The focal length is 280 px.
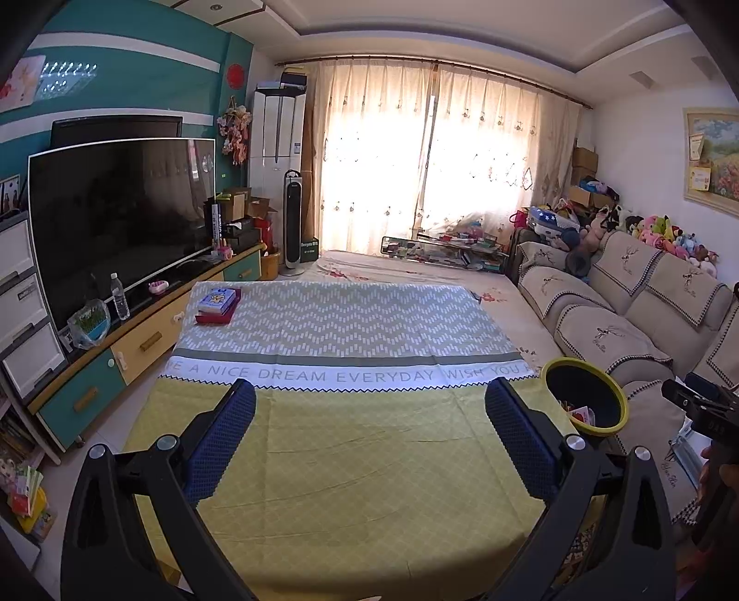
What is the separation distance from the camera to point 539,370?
4.062 ft

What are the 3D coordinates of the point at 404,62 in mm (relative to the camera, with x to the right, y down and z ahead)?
(387, -2487, 2105)

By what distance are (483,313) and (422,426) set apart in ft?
1.116

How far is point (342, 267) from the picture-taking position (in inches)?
93.26

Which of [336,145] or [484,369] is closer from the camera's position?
[484,369]

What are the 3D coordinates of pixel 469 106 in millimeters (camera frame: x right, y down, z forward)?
(1032, -1999, 2220)

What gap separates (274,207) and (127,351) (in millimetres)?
1844

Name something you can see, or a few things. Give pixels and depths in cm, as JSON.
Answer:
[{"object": "tablecloth", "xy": [370, 486], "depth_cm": 24.1}]

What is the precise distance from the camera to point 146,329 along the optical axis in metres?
1.113

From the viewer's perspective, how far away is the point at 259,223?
225.0cm

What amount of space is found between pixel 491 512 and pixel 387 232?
290.2 cm

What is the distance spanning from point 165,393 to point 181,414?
0.052m

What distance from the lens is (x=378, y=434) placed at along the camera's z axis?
0.302 m

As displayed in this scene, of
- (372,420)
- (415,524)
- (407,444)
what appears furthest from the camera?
(372,420)

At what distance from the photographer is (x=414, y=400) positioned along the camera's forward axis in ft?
1.167

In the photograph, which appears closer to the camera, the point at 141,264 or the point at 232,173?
the point at 141,264

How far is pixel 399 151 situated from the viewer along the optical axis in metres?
2.581

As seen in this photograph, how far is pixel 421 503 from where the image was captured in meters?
0.224
